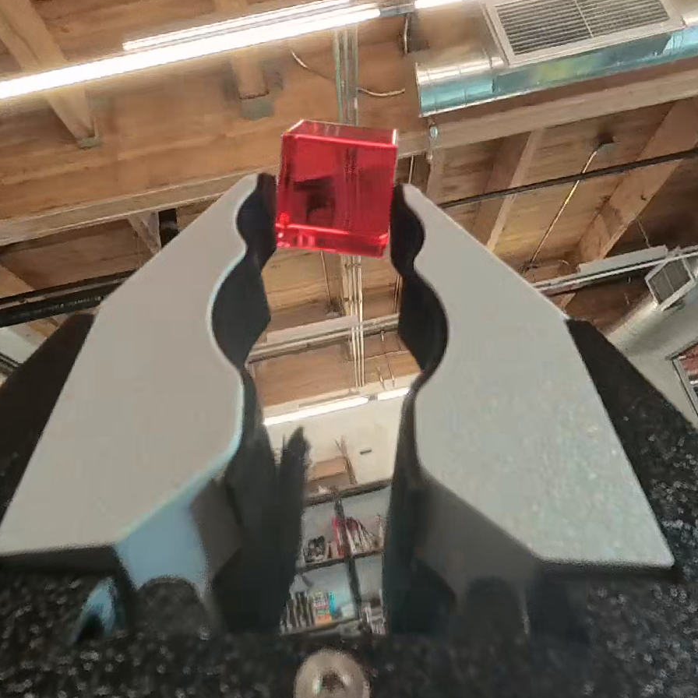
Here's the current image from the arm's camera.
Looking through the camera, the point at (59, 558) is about 66 mm away.
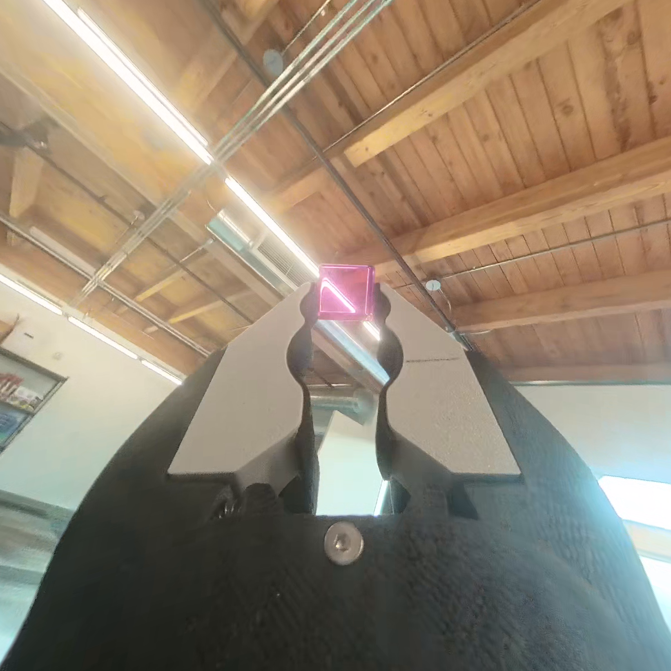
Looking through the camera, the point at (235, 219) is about 2440 mm away.
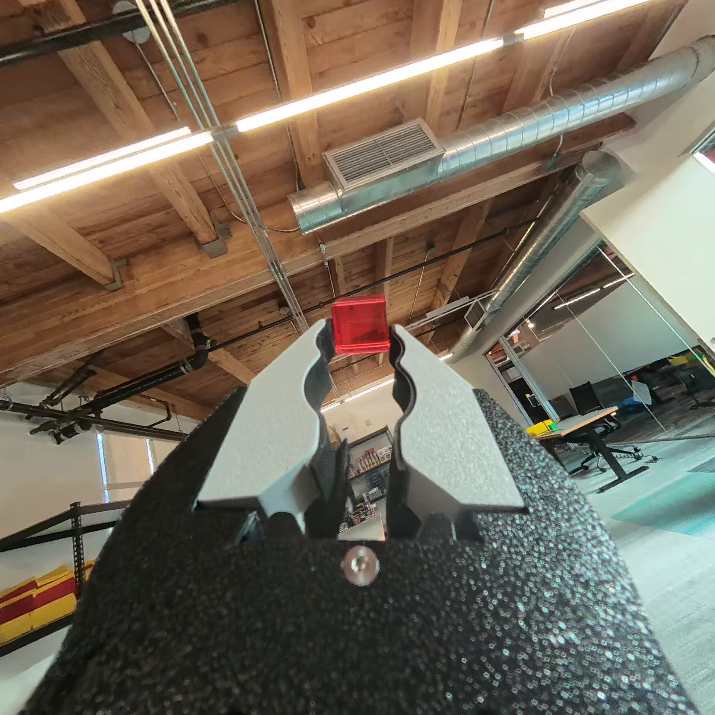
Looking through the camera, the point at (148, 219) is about 2266 mm away.
